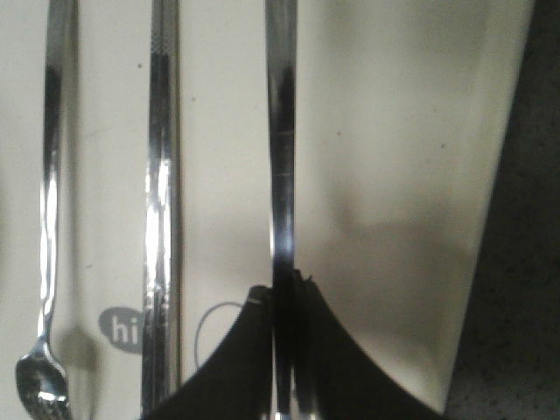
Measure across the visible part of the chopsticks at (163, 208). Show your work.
True size ≈ 1.3 cm
Endpoints: (147, 208), (181, 208)
Apparent size = 181 - 147 = 34 px
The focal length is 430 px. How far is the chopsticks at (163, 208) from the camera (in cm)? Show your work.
Distance = focal length · true size / apparent size = 430 · 1.3 / 34 = 16.4 cm
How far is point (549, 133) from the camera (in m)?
0.128
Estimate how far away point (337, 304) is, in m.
0.149
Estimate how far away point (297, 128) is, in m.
0.146
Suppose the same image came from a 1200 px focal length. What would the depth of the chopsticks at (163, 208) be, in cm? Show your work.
Distance = focal length · true size / apparent size = 1200 · 1.3 / 34 = 45.9 cm
